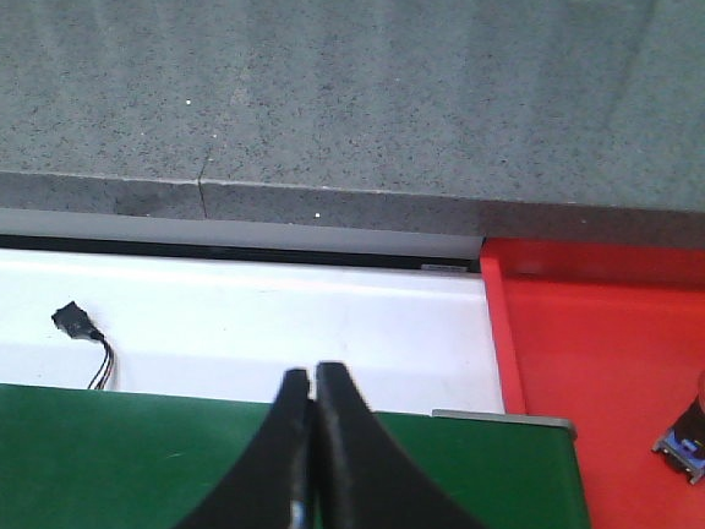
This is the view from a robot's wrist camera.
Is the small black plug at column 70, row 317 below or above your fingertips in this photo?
In the photo, the small black plug at column 70, row 317 is above the fingertips.

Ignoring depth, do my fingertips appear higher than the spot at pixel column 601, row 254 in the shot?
No.

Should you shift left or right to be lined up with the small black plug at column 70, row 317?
For the small black plug at column 70, row 317, it's left.

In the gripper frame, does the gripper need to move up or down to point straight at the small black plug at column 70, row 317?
Shift down.

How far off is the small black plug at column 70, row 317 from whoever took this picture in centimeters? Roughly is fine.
It's 47 cm away.

